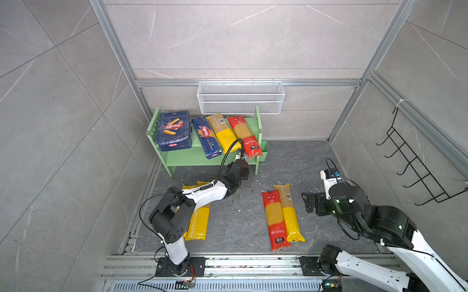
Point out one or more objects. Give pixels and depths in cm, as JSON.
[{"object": "white wire mesh basket", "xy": [211, 101], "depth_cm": 95.2}, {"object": "black wire hook rack", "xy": [440, 195], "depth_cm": 59.1}]
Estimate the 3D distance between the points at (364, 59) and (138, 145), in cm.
124.5
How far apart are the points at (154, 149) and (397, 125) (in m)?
1.088
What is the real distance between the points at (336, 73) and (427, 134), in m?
0.487
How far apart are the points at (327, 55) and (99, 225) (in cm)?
124.8
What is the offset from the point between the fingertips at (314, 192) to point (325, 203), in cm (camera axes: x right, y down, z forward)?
-1.0, 1.1, -10.3
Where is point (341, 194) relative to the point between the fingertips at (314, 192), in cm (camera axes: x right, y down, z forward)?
-2.6, -4.1, -21.4
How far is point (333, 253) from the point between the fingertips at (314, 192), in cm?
23.9
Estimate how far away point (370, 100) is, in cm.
96.6
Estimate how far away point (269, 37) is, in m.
0.781
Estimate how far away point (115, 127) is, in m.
0.810
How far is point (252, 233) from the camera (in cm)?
84.1
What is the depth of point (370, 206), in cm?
44.1
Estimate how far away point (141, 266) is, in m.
0.764
